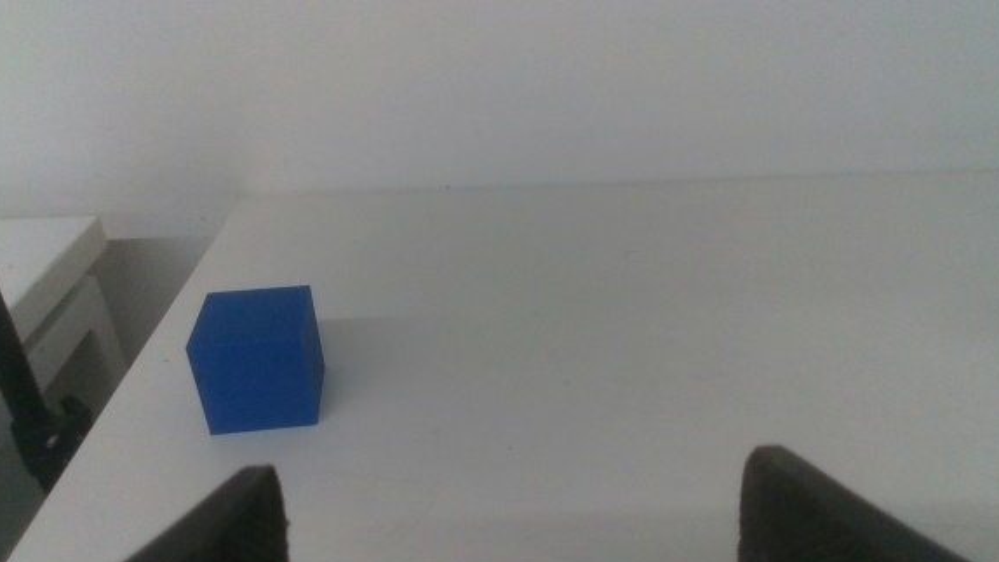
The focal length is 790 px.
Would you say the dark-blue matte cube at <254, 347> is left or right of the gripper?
Confirmed: left.
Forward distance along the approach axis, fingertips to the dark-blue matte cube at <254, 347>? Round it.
Around 23 centimeters forward.
